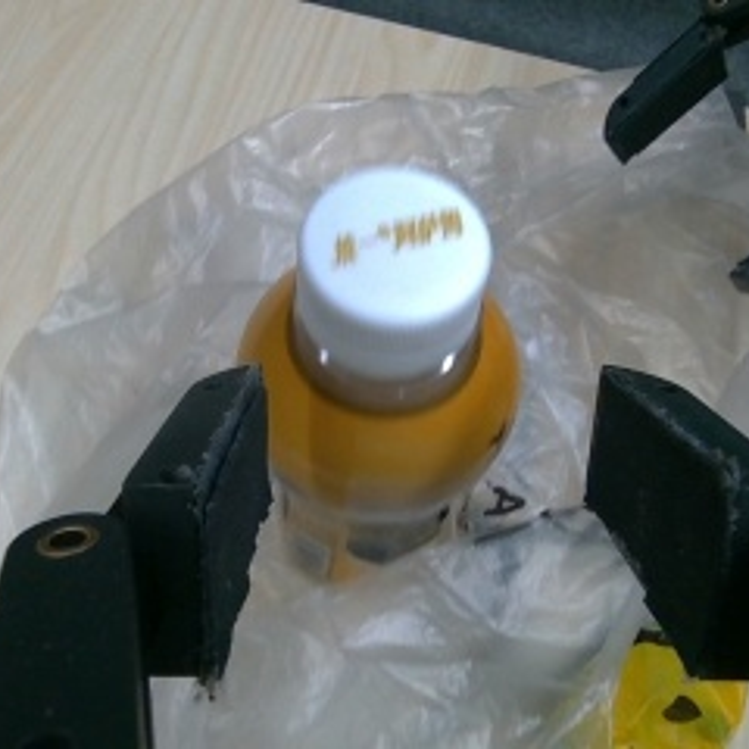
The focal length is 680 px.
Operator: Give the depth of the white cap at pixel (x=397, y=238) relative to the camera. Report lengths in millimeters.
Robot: That's 101 millimeters.
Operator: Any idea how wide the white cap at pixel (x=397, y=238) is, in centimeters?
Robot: Best guess: 2.8 centimeters.
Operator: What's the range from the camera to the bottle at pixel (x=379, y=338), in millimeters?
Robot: It's about 100 millimeters away.
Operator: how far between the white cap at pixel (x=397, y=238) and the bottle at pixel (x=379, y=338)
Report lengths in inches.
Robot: Just about 0.6 inches.
